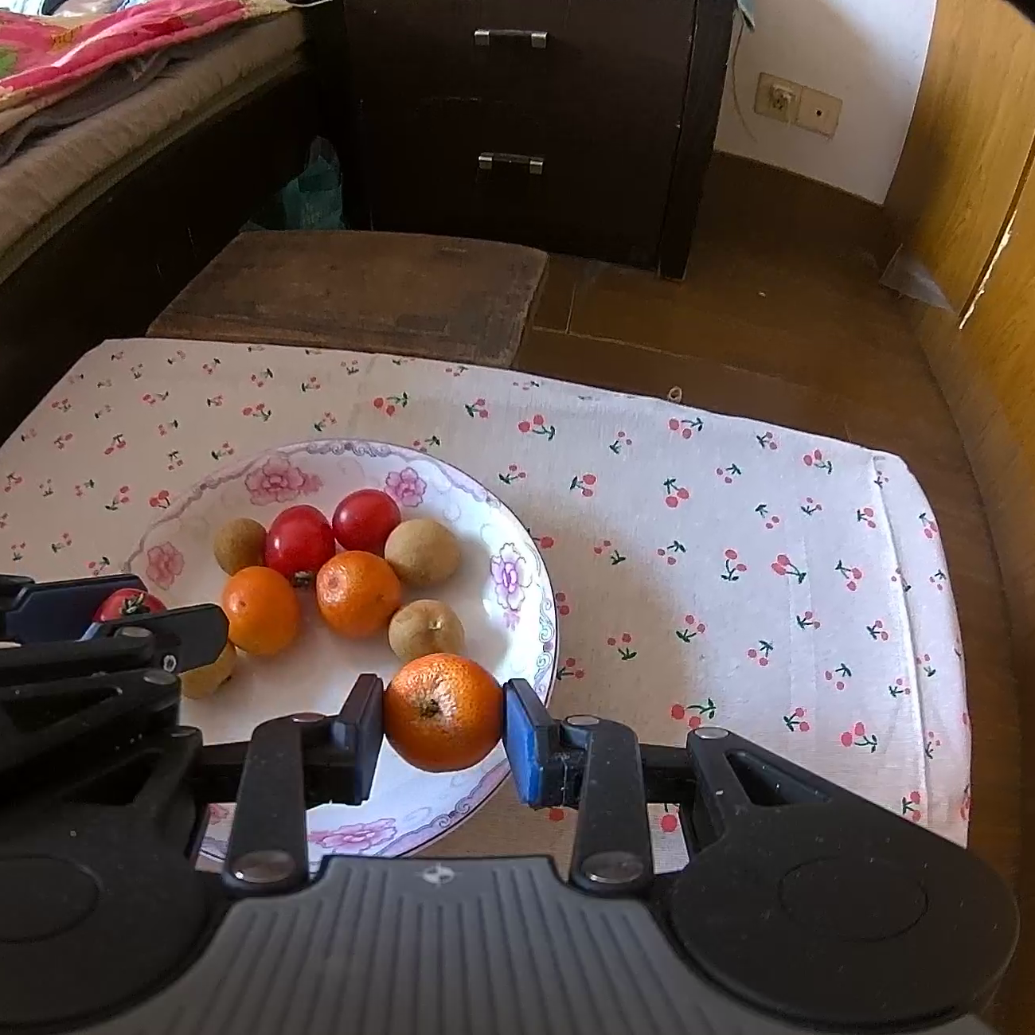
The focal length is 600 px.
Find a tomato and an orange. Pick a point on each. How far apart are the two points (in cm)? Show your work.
Tomato: at (367, 515), depth ≈ 24.9 cm
Orange: at (442, 705), depth ≈ 13.6 cm
Difference in the image plane ≈ 6.0 cm
Depth difference = 24.9 − 13.6 = 11.3 cm
Distance = √(difference in the image plane² + depth difference²) = √(6.0² + 11.3²) = 12.8 cm
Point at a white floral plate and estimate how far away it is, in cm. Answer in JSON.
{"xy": [500, 591], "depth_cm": 23.9}
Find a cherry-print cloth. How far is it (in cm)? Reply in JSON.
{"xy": [747, 576], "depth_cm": 25.1}
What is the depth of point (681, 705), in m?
0.223
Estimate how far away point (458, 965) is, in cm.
4.4
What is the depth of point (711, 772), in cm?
7.6
